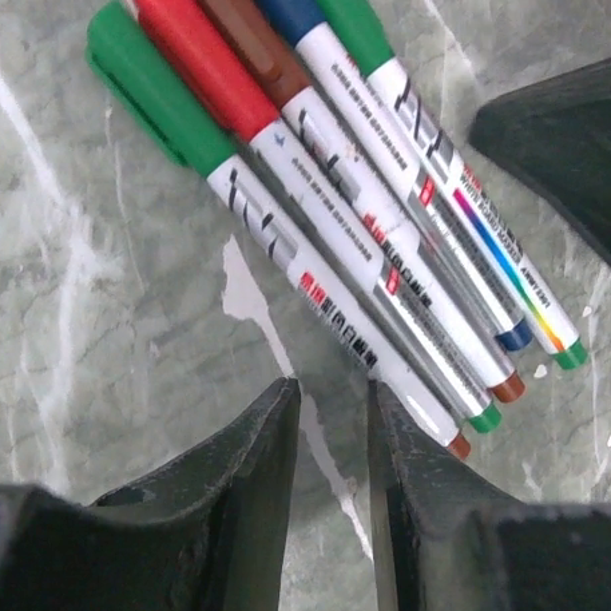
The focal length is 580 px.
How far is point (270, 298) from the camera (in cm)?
15.1
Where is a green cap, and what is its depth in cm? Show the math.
Location: (138, 76)
Edge pixels: (130, 112), (176, 75)
Apparent size = √((176 - 130)² + (112 - 75)²) = 59 px
Actual size ≈ 1.4 cm
Distance = focal length × actual size / apparent size = 580 × 1.4 / 59 = 13.8 cm
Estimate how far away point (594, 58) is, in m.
0.17
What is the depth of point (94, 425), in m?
0.14
